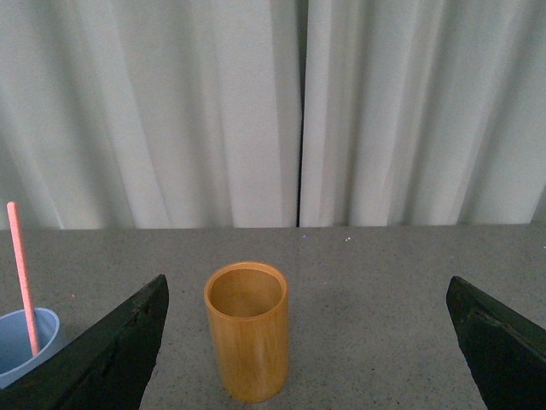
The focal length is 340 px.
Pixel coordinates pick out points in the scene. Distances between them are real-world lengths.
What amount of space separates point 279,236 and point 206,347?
0.259 metres

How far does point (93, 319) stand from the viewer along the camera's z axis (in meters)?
0.467

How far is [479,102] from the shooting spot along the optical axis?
1.786 ft

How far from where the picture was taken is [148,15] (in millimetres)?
469

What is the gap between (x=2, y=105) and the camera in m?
0.548

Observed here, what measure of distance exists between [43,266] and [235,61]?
0.463 metres

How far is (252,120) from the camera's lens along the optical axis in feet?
1.797

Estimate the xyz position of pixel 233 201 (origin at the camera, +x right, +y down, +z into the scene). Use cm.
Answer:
(-7.6, -1.6, 64.1)

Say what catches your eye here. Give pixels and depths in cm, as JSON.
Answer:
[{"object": "chopstick", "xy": [21, 272], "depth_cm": 32.8}, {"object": "blue cup", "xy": [26, 342], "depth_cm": 35.8}, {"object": "holder", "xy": [247, 329], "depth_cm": 30.0}]

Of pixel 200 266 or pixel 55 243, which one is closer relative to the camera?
pixel 200 266

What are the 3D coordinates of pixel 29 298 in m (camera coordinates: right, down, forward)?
(-0.244, 0.089, 0.335)

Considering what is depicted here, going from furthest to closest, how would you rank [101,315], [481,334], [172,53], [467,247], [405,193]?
1. [405,193]
2. [467,247]
3. [172,53]
4. [101,315]
5. [481,334]

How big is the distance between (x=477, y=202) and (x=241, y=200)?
1.568 feet

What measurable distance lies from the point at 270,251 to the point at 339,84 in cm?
29.9

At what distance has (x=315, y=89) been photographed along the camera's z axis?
529 millimetres

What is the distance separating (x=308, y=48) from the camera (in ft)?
1.660

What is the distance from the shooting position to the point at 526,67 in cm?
53.8

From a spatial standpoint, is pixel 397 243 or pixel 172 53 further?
pixel 397 243
